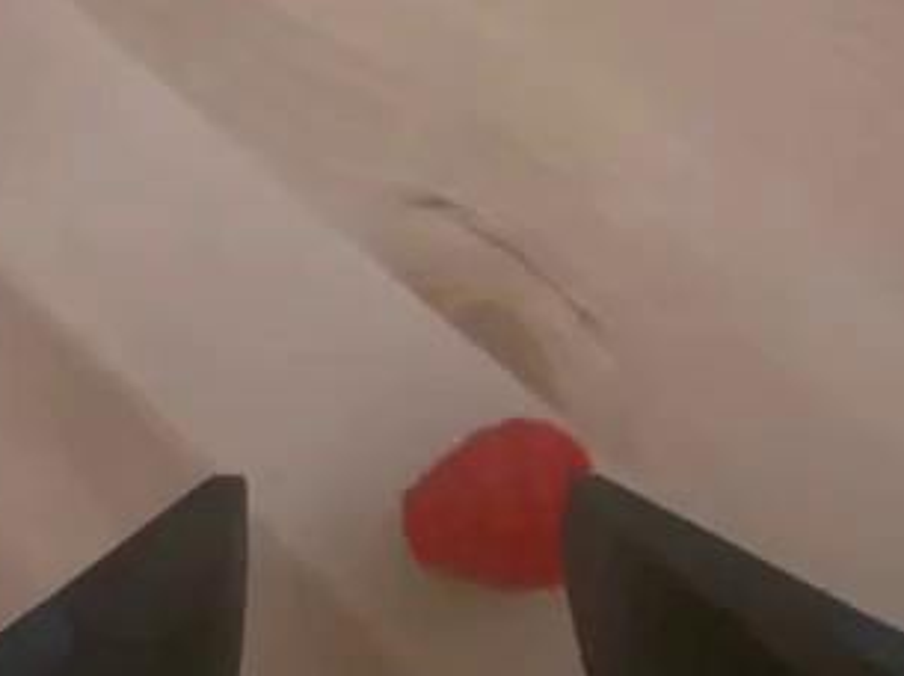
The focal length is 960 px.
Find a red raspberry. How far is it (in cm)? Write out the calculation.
Location: (484, 511)
Edges: (472, 578), (513, 420)
Size in the image = √((513 − 472)² + (578 − 420)²) = 163 px
Actual size ≈ 2.3 cm
Distance = focal length × actual size ÷ size in the image = 960 × 2.3 ÷ 163 = 13.5 cm
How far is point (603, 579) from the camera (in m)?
0.093
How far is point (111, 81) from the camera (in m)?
0.165
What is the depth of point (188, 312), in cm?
15.6
